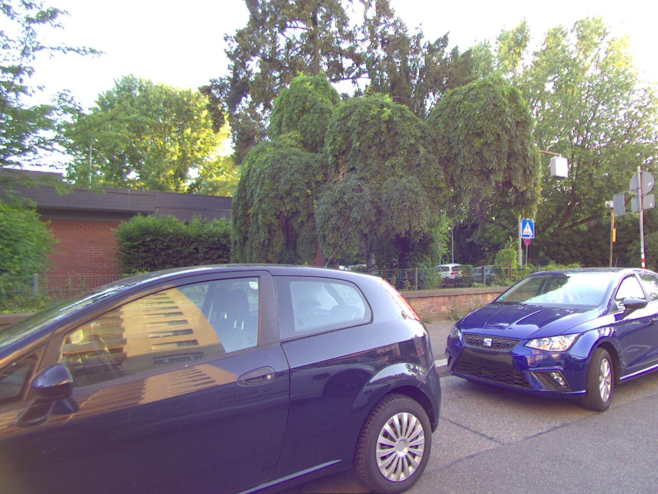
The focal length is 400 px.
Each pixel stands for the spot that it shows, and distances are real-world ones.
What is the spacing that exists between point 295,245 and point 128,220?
21.5ft

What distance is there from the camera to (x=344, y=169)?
32.0 feet

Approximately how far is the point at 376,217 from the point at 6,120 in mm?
7932

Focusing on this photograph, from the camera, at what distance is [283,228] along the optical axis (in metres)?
11.5

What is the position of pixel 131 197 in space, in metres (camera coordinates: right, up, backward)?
(-7.21, 1.74, -15.14)

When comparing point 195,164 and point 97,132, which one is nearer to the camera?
point 97,132

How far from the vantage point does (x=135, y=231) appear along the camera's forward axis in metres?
13.3

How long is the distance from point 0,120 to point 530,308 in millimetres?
10856

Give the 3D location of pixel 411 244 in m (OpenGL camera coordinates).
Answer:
(2.32, 0.07, -11.24)

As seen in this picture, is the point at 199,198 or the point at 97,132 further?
the point at 199,198

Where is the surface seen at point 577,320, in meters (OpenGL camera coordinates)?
(2.56, -0.73, -4.07)

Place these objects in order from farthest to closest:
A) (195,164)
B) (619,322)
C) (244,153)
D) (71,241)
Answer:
(195,164), (71,241), (244,153), (619,322)

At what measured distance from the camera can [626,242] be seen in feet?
87.1

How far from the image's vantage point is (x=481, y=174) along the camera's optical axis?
9.07 m

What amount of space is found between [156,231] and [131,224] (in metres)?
0.76

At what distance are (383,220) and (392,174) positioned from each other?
1.03 m

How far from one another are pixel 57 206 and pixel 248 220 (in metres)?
8.71

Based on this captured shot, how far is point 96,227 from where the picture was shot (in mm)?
15356

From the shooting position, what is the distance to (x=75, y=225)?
15.0m

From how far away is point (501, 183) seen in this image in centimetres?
1026

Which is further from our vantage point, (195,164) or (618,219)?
(195,164)

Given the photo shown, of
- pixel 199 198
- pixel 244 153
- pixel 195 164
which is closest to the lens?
pixel 244 153

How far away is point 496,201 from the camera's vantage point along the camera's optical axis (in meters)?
31.0
